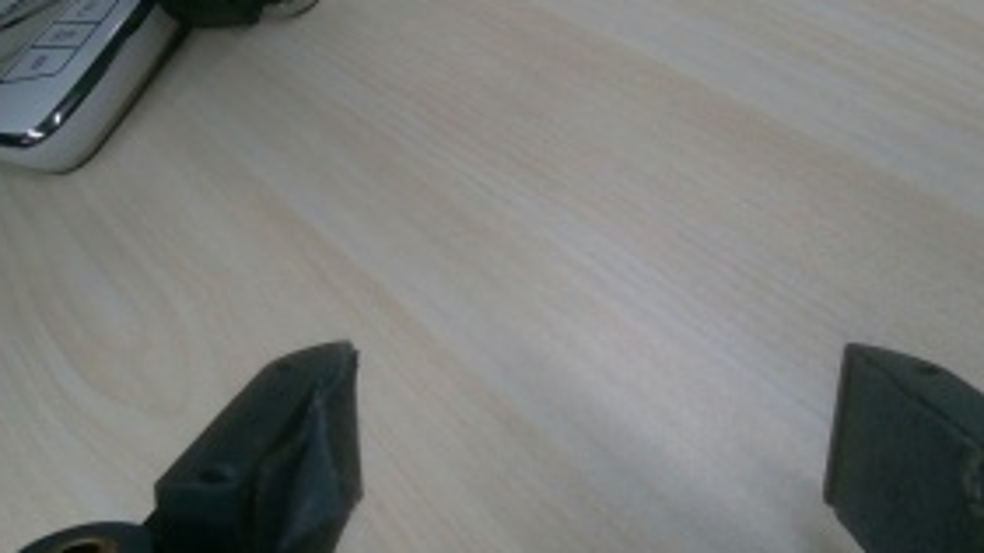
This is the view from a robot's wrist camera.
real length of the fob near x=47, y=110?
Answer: 6.1 cm
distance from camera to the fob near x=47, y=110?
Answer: 20.4 cm
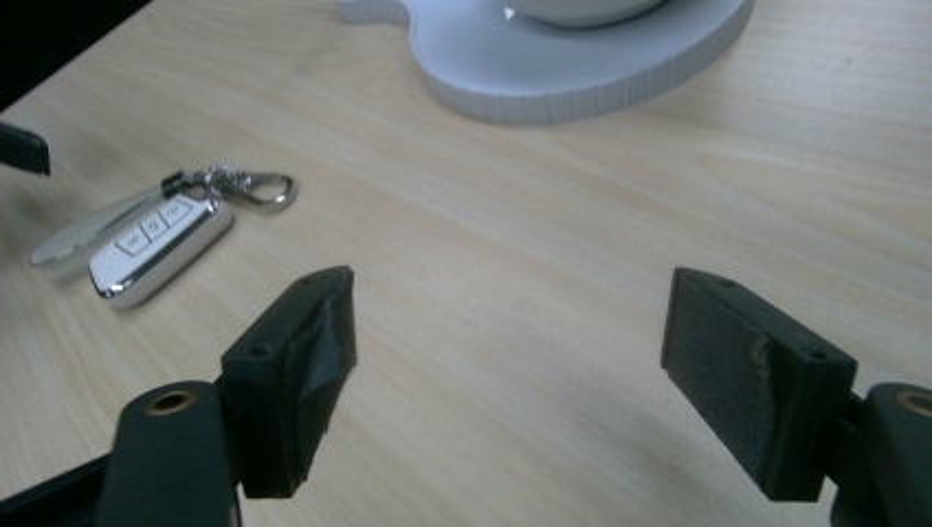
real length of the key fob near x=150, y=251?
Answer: 6.4 cm
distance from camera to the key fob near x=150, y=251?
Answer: 21.6 cm
